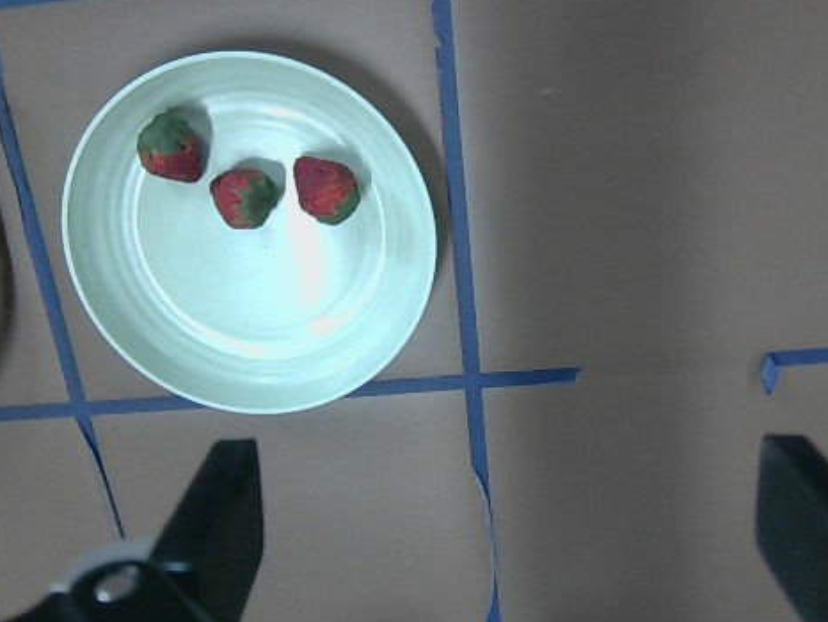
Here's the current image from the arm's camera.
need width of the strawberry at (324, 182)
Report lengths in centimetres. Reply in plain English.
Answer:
Width-wise, the strawberry at (324, 182) comes in at 2.9 centimetres.
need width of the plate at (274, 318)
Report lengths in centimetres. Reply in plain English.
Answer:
Width-wise, the plate at (274, 318) comes in at 19.5 centimetres.
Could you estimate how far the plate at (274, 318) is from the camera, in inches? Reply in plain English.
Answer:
From where the picture was taken, the plate at (274, 318) is about 18.4 inches away.
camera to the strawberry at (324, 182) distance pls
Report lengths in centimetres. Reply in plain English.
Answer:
From the lens, the strawberry at (324, 182) is about 41.7 centimetres away.
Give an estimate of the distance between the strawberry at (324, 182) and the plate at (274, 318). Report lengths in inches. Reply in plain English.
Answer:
Measured in 3D, the distance from the strawberry at (324, 182) to the plate at (274, 318) is 3.7 inches.
